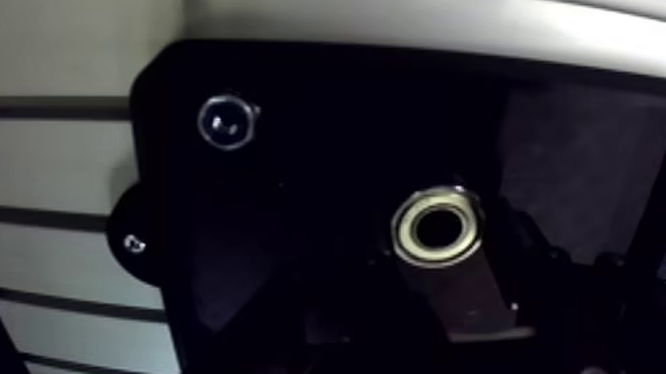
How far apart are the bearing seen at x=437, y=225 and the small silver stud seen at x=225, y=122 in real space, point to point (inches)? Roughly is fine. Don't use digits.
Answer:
three inches
